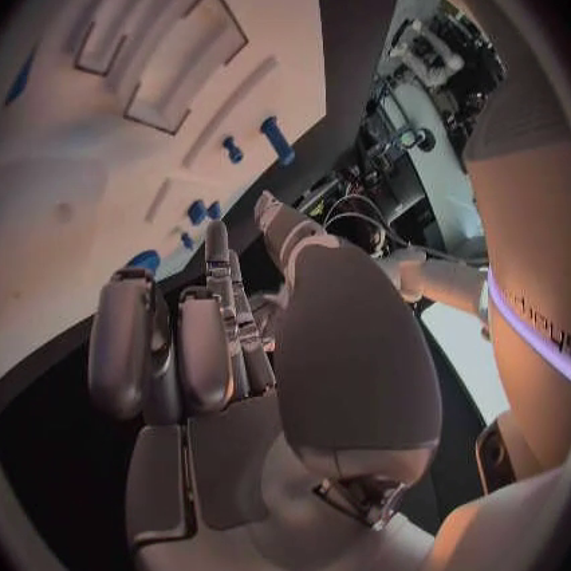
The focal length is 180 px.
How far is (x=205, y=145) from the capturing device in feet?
0.44

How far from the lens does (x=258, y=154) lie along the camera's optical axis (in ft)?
0.71

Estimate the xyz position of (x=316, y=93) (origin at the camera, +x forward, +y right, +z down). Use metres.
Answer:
(0.174, 0.041, -0.191)

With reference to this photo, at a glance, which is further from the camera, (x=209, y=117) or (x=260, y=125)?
(x=260, y=125)

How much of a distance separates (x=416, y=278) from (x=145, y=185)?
54.7 cm

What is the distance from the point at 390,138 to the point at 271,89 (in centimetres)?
141.1

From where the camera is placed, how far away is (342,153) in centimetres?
49.8

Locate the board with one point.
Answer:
[83, 224]

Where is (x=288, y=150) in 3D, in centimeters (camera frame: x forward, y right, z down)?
(16.8, 0.4, -11.2)

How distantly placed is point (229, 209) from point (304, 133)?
0.562 ft

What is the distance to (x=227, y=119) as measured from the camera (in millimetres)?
126

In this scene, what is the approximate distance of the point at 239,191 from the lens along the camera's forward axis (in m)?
0.28

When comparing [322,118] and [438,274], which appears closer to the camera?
[322,118]

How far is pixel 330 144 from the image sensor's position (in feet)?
1.21

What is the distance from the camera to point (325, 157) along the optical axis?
0.43 meters

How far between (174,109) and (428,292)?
546mm

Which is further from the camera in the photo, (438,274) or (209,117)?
(438,274)

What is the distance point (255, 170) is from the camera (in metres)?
0.26
